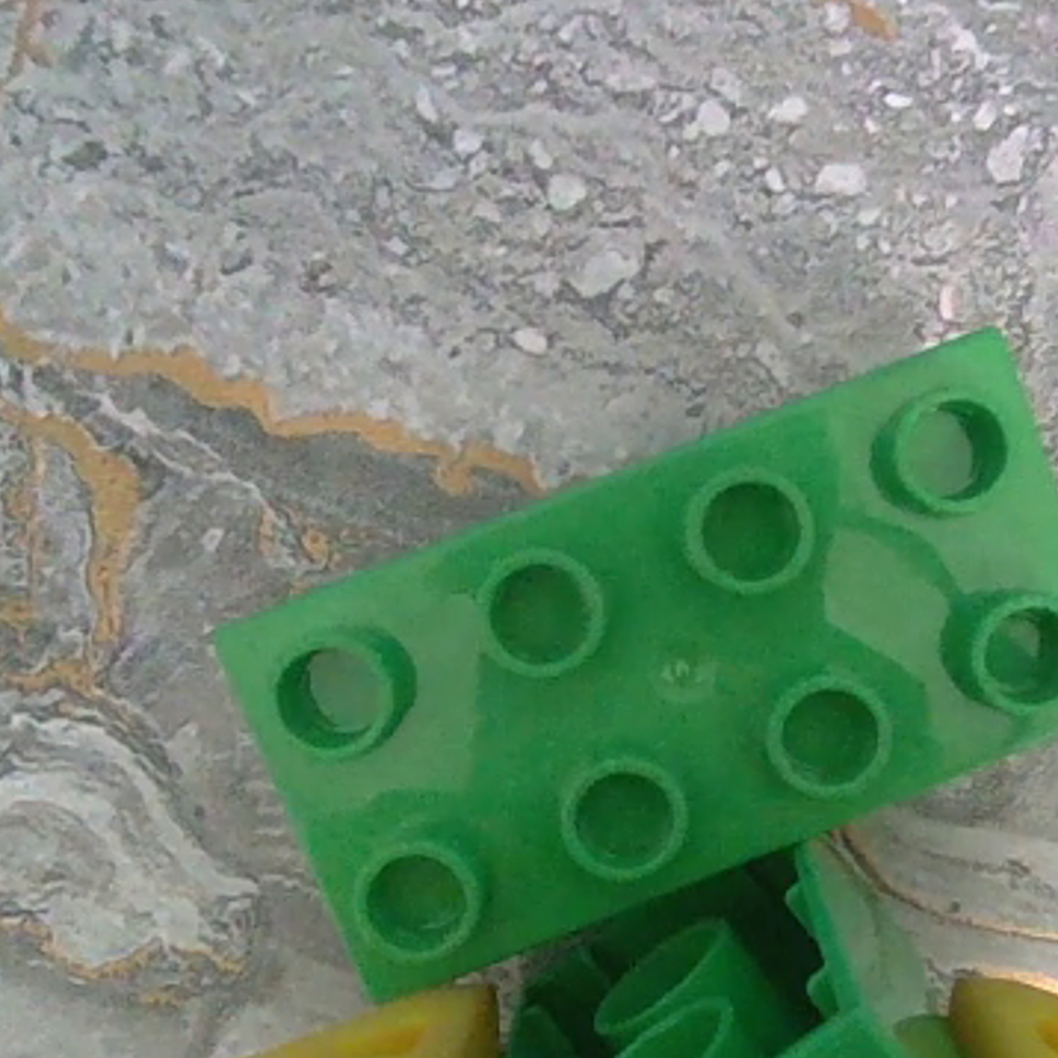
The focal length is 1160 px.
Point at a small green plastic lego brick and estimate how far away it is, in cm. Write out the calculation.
Pixel: (737, 645)
Edges: (605, 479), (754, 855)
Span in pixels = √((754 - 605)² + (855 - 479)²) = 404 px
Real span ≈ 3.0 cm
Depth = focal length × real span / span in pixels = 1160 × 3.0 / 404 = 8.6 cm
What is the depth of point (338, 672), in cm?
8.8
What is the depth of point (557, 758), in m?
0.09
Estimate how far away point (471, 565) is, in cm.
8.6
